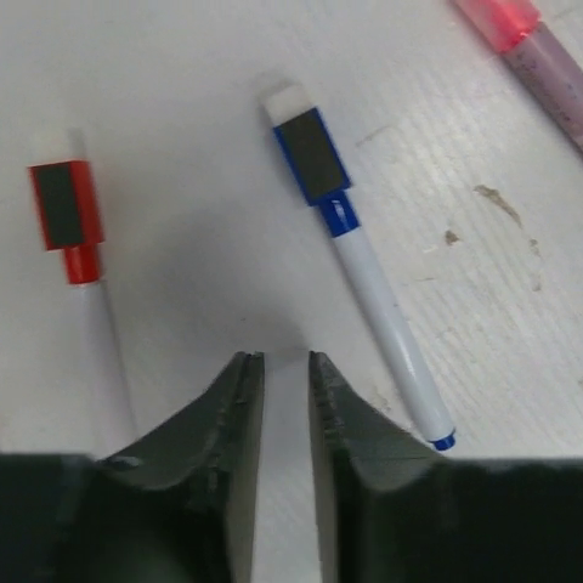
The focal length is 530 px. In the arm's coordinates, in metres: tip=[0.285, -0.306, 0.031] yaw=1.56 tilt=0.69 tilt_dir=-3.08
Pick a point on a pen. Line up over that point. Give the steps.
Pen: at (575, 96)
Where the gripper would land: (288, 351)
Error right in the picture ≈ 0.074 m
Error up in the picture ≈ 0.072 m
Picture right, in the arm's axes = (cos(yaw), sin(yaw)) = (cos(1.56), sin(1.56)) = (0.011, 1.000)
Picture up, in the arm's axes = (-sin(yaw), cos(yaw)) = (-1.000, 0.011)
Move = error right × picture right + error up × picture up = 0.074 × (0.011, 1.000) + 0.072 × (-1.000, 0.011) = (-0.071, 0.075) m
Goal = tip + move = (0.285, -0.306) + (-0.071, 0.075) = (0.214, -0.231) m
Distance to move = √((-0.071)² + 0.075²) = 0.103 m
Already lined up (within 0.02 m)? 0.103 ≥ 0.02, so no
